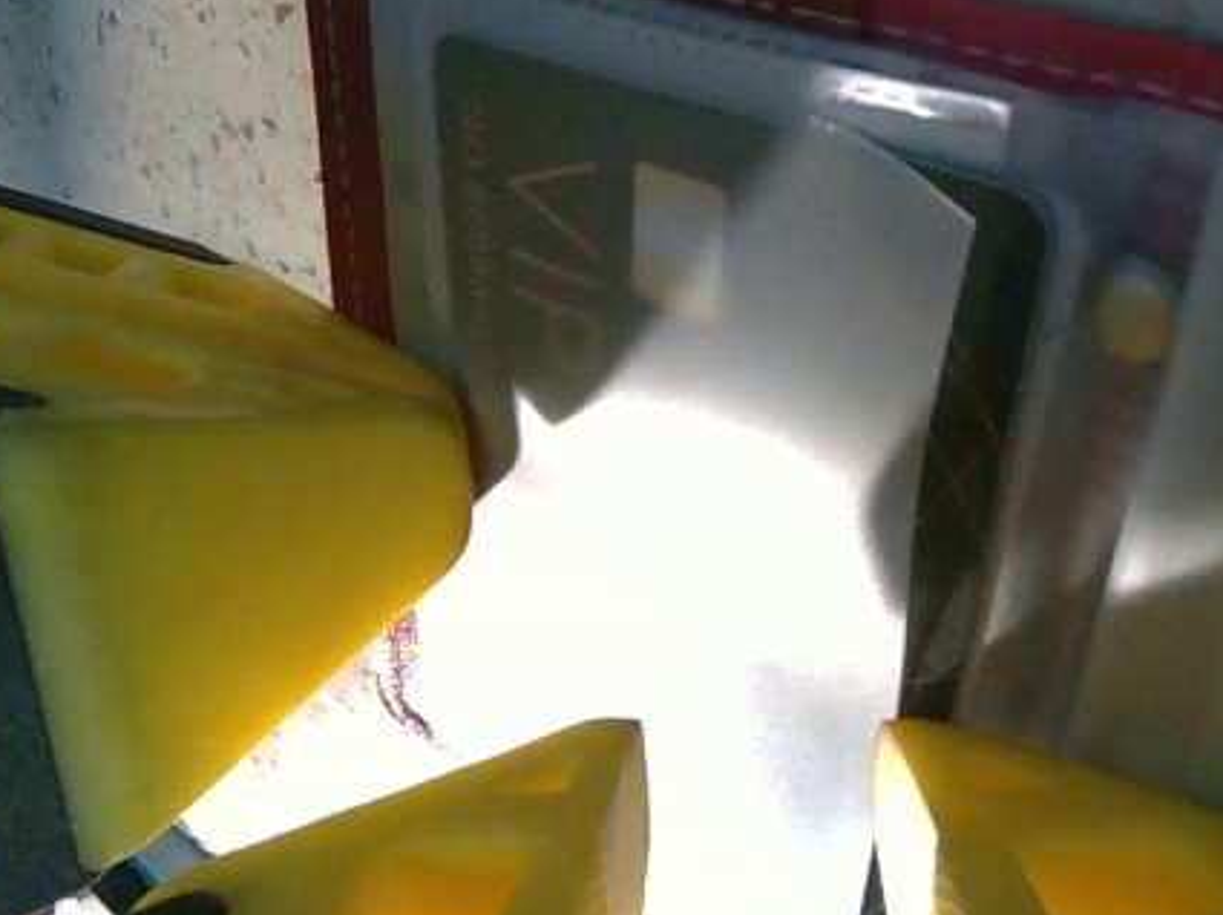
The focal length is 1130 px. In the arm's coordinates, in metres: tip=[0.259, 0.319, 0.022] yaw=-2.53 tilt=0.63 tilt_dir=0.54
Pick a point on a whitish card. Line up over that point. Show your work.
Whitish card: at (761, 433)
Spot straight below the gripper: (815, 724)
Offset right in the picture ≈ -0.005 m
Offset up in the picture ≈ 0.028 m
Picture right, in the arm's axes = (cos(yaw), sin(yaw)) = (cos(-2.53), sin(-2.53)) = (-0.819, -0.574)
Picture up, in the arm's axes = (-sin(yaw), cos(yaw)) = (0.574, -0.819)
Move = offset right · picture right + offset up · picture up = -0.005 · (-0.819, -0.574) + 0.028 · (0.574, -0.819) = (0.020, -0.020) m
Target = tip + move = (0.259, 0.319) + (0.020, -0.020) = (0.279, 0.299) m
Distance to move = √(0.020² + (-0.020)²) = 0.028 m
Lined up before the move (within 0.02 m)? 0.028 ≥ 0.02, so no
